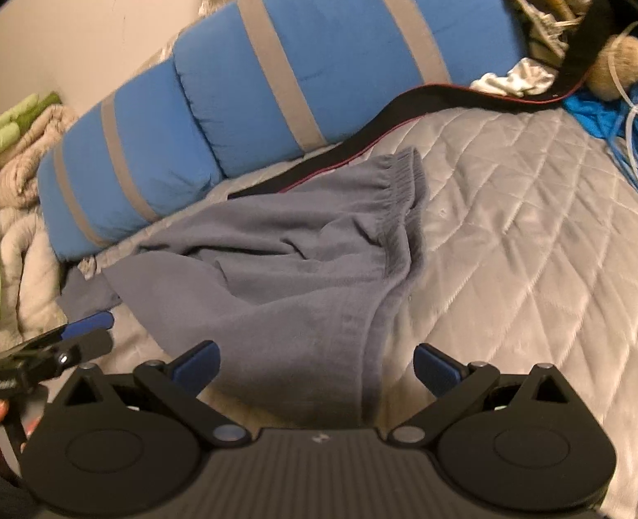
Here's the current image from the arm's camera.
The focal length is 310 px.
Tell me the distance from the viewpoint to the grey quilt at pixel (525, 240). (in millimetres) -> Close to 210 mm.
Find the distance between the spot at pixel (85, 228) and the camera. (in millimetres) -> Estimated at 615 mm.
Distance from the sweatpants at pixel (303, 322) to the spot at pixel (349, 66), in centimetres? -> Just about 39.3 cm.
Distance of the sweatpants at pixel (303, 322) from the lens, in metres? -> Somewhere near 0.189 m.
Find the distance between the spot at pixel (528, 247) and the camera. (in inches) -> The camera is 8.1 in from the spot at pixel (528, 247).
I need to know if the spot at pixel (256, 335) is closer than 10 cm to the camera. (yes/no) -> No.
